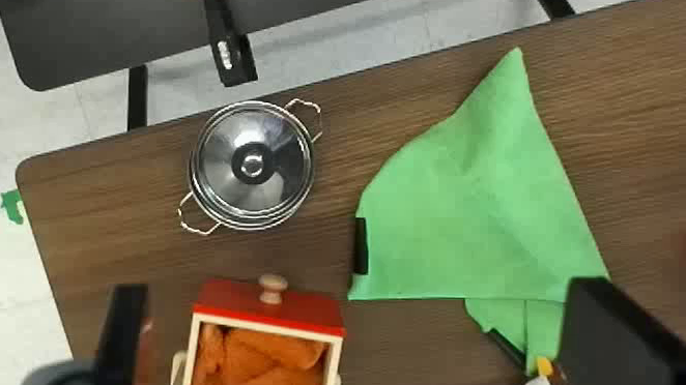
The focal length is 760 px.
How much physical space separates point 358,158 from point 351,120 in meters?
0.032

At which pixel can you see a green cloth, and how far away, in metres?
(480, 205), 0.608 metres

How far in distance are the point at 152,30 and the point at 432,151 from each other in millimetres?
239

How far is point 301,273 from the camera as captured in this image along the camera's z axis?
655 mm

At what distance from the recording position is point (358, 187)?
2.102 feet

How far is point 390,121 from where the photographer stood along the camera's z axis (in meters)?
0.630

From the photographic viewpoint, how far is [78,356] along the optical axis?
0.670 metres

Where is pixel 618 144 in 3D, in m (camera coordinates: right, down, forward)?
(0.211, -0.037, 0.634)

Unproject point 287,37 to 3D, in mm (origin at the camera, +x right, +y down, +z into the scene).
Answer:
(-99, -269, 1335)

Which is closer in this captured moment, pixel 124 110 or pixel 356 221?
pixel 356 221

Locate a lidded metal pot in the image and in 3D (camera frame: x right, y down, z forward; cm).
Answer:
(252, 164), at (-7.4, -2.3, 61.4)

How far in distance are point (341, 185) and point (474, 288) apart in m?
0.137

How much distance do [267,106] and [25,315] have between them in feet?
3.556

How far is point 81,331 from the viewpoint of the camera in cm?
66.5

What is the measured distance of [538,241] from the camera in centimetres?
61.3

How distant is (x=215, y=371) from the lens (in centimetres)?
59.6

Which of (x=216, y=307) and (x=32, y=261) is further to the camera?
(x=32, y=261)

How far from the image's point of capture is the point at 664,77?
62.5 centimetres

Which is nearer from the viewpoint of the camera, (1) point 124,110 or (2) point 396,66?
(2) point 396,66
